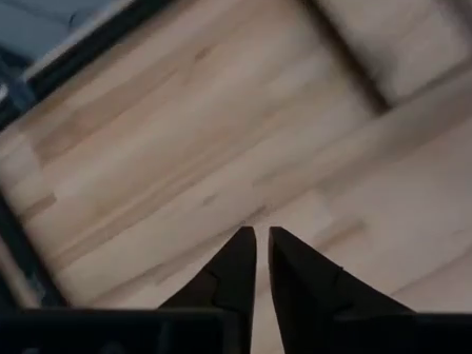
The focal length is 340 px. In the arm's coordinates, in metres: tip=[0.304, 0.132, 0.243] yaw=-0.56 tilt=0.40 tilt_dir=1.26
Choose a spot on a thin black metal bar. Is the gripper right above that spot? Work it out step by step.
Thin black metal bar: at (326, 20)
Where the gripper would land: (266, 212)
Gap right in the picture ≈ 0.060 m
Gap up in the picture ≈ 0.187 m
Picture right, in the arm's axes = (cos(yaw), sin(yaw)) = (cos(-0.56), sin(-0.56)) = (0.847, -0.531)
Picture up, in the arm's axes = (-sin(yaw), cos(yaw)) = (0.531, 0.847)
Move = gap right × picture right + gap up × picture up = 0.060 × (0.847, -0.531) + 0.187 × (0.531, 0.847) = (0.150, 0.127) m
New position = tip + move = (0.304, 0.132) + (0.150, 0.127) = (0.454, 0.259) m
Distance to move = √(0.150² + 0.127²) = 0.197 m
Lined up (within 0.02 m)? 0.197 ≥ 0.02, so no
